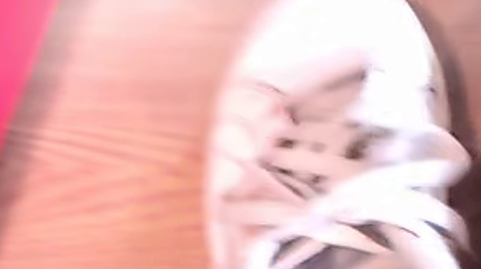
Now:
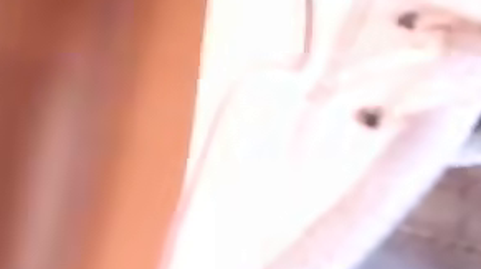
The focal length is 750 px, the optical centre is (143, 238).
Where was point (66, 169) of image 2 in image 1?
out of view
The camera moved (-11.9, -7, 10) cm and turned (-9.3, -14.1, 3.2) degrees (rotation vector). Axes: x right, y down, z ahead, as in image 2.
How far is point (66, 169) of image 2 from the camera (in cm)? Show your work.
Same point in image 1: out of view, so can't triangulate
Depth by eye ≈ 41.8 cm
